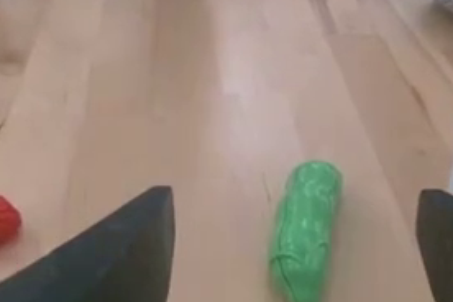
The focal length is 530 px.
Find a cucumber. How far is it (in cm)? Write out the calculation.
Pixel: (304, 232)
Edge pixels: (272, 232), (330, 241)
Size in the image = √((330 − 272)² + (241 − 232)²) = 59 px
Real size ≈ 2.9 cm
Depth = focal length × real size / size in the image = 530 × 2.9 / 59 = 26.1 cm
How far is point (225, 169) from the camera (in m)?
0.33
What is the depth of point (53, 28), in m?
0.44
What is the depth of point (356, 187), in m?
0.32
